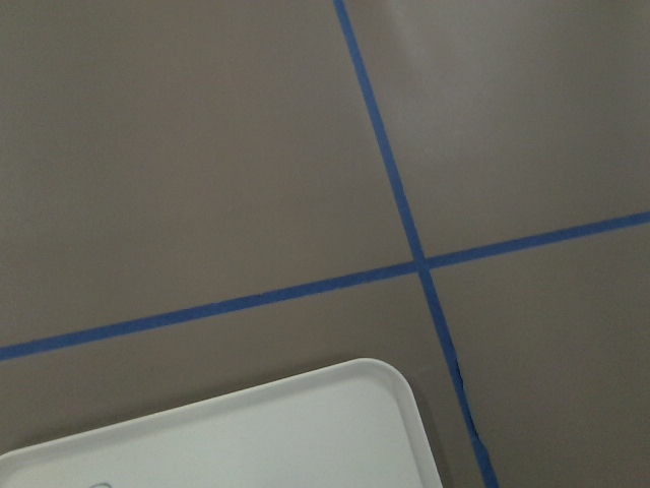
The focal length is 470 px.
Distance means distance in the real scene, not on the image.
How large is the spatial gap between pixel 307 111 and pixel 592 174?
0.26 meters

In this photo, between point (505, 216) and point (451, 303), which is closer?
point (451, 303)

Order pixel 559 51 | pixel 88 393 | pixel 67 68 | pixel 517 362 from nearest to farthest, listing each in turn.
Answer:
1. pixel 88 393
2. pixel 517 362
3. pixel 67 68
4. pixel 559 51

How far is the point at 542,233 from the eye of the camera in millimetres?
402

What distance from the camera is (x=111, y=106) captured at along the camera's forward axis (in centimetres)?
41.7

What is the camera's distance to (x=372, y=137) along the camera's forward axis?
16.63 inches

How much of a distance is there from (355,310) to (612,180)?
0.26 meters

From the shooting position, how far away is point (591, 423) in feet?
1.16

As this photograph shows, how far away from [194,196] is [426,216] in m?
0.20

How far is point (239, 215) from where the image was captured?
1.285 feet

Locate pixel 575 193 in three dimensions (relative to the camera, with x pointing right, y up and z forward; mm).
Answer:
(221, 47, 416)

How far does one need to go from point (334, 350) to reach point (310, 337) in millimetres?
21

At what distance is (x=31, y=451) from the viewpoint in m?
0.32

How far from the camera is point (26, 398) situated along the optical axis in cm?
33.7

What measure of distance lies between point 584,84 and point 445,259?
0.772 ft

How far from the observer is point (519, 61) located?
1.508ft

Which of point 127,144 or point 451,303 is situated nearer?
point 451,303

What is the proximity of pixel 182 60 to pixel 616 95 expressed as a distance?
0.41 metres

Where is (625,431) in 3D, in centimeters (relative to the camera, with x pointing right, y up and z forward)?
(22.6, -14.0, 35.4)

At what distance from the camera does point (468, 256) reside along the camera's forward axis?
15.42 inches

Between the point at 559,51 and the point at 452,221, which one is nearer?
the point at 452,221

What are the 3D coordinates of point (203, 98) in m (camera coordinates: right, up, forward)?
(-0.110, 0.134, 0.426)

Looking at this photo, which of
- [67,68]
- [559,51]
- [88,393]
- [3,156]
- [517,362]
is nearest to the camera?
[88,393]
